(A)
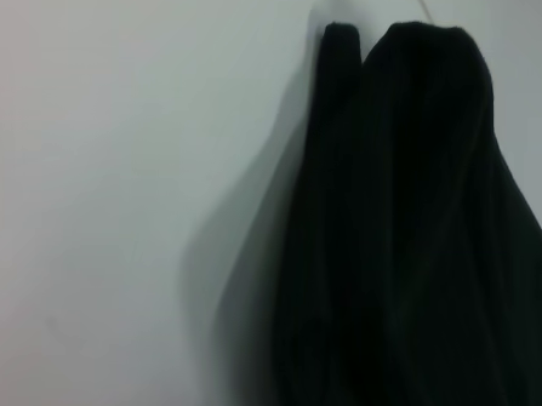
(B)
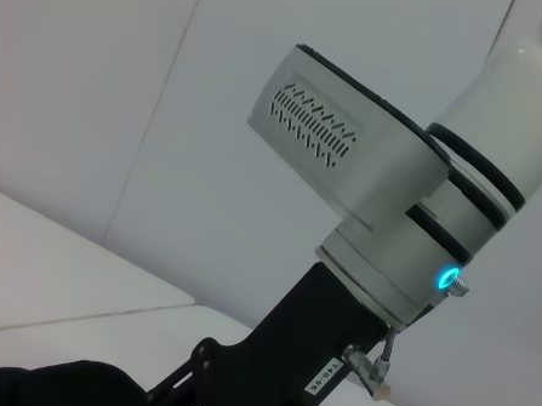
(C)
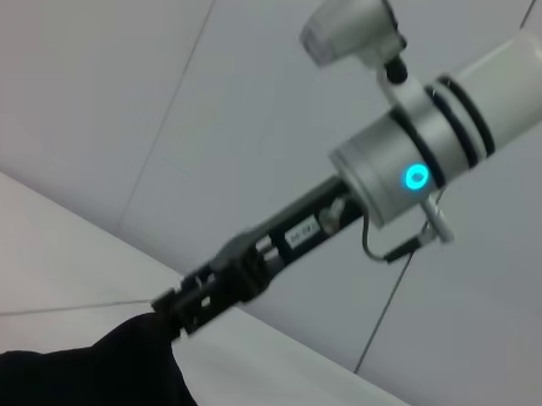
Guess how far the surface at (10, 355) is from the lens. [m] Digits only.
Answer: 0.460
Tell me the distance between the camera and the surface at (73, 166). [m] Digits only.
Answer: 1.004
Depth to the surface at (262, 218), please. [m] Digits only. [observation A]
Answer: 0.206
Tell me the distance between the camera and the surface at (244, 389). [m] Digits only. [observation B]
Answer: 0.376
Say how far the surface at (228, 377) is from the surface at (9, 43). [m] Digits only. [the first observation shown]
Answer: 0.090
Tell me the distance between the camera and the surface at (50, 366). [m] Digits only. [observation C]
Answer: 0.464
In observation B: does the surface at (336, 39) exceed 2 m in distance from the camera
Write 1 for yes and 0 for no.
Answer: 0
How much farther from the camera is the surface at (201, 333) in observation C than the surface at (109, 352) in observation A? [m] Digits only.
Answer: 0.581
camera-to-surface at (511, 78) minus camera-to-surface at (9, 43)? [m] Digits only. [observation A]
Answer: 0.332
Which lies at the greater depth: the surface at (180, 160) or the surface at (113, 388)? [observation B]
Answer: surface at (180, 160)
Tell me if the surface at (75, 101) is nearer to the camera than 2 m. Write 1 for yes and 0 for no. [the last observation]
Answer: 1
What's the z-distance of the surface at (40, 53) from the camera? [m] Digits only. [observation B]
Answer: 1.009
